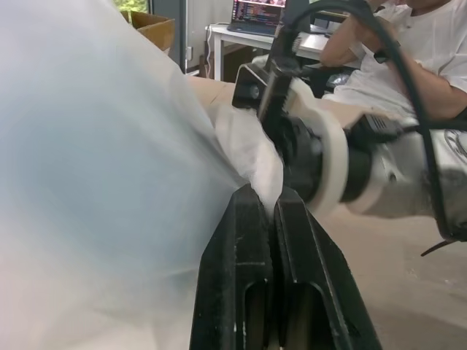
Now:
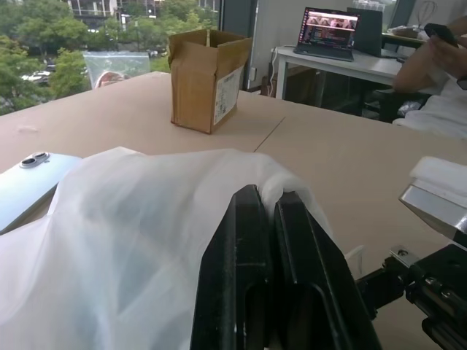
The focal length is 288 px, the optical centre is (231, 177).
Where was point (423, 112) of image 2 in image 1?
[349, 87]
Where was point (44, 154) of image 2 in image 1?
out of view
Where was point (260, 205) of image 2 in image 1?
on the gripper
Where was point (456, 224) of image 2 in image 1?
moved
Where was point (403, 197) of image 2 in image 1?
moved
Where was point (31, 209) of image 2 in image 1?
out of view
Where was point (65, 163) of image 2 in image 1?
out of view
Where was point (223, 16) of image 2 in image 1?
out of view
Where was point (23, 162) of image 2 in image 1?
out of view
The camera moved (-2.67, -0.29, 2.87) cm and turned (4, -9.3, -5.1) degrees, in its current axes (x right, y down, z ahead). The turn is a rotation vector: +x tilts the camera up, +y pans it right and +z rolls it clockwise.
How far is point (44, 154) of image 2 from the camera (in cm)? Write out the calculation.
In image 1: out of view, so can't triangulate
Depth by eye ≈ 35.5 cm
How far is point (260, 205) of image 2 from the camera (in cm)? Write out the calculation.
In image 1: it moves with the camera, so can't triangulate
Depth by eye ≈ 7.8 cm
